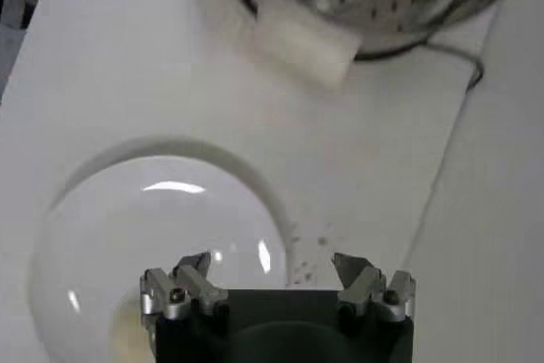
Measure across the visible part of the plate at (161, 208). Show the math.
Actual size ≈ 30.6 cm
Edges: (33, 315), (255, 194)
Size in the image = √((255 − 33)² + (315 − 194)²) = 253 px
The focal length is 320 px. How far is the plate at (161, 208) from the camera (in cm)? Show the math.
Depth = focal length × actual size / size in the image = 320 × 30.6 / 253 = 38.7 cm
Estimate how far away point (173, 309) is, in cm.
14.2
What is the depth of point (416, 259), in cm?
50.0
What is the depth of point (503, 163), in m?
0.421
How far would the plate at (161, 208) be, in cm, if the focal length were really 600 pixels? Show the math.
Depth = focal length × actual size / size in the image = 600 × 30.6 / 253 = 72.6 cm
